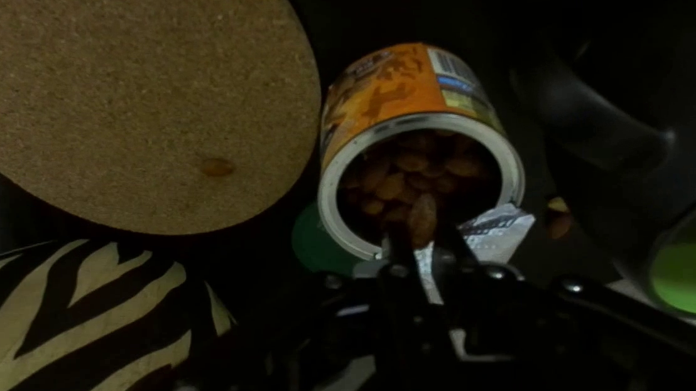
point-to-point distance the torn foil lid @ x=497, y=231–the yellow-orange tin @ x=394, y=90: 0.071 meters
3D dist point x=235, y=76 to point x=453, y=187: 0.110 meters
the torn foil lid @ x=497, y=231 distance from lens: 0.190 meters
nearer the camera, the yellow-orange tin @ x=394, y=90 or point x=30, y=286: the yellow-orange tin @ x=394, y=90
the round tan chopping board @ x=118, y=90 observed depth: 0.209 meters
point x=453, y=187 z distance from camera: 0.211 meters
